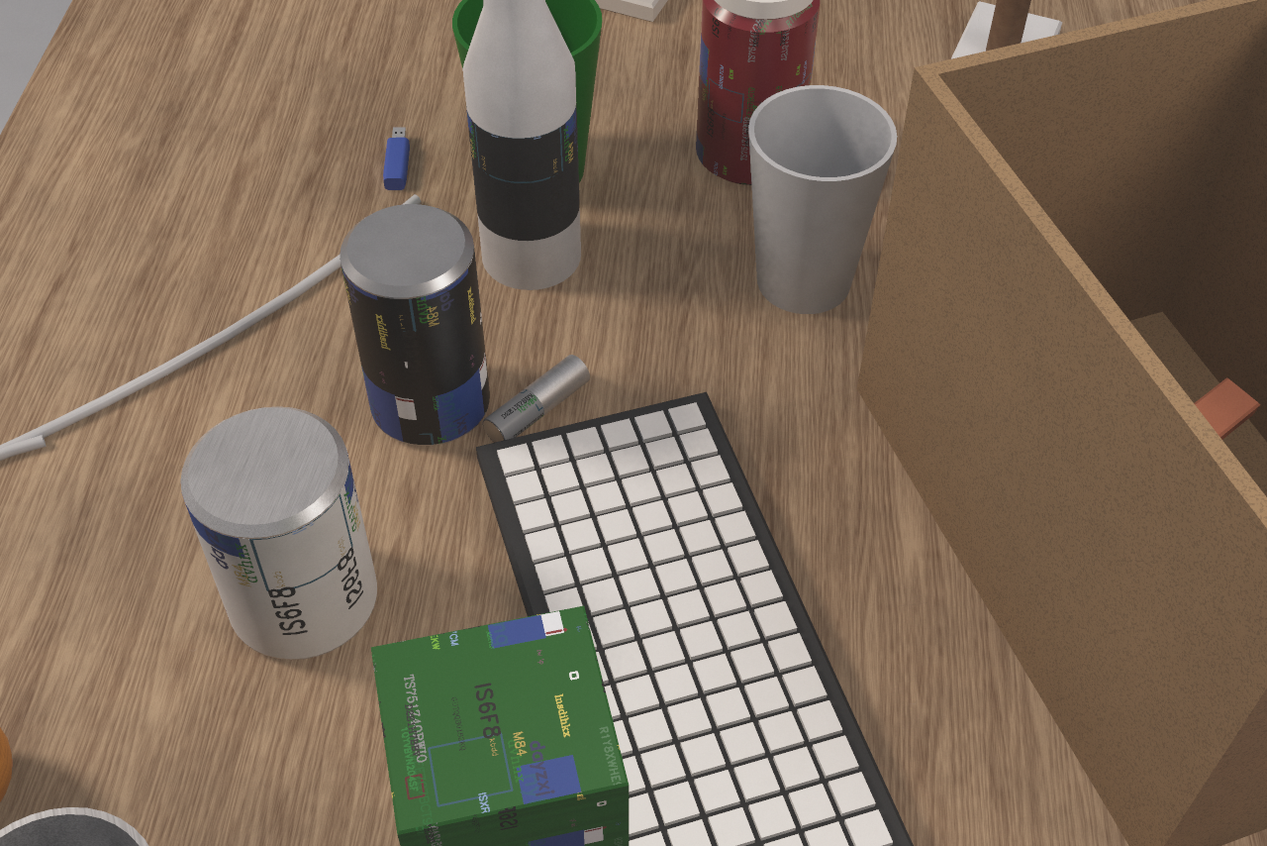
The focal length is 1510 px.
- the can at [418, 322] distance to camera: 74 centimeters
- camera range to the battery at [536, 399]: 82 centimeters
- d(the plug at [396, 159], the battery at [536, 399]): 23 centimeters
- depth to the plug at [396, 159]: 95 centimeters
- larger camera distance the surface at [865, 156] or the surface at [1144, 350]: the surface at [865, 156]
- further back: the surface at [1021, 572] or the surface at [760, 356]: the surface at [760, 356]
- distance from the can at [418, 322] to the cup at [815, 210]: 22 centimeters
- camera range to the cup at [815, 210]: 81 centimeters
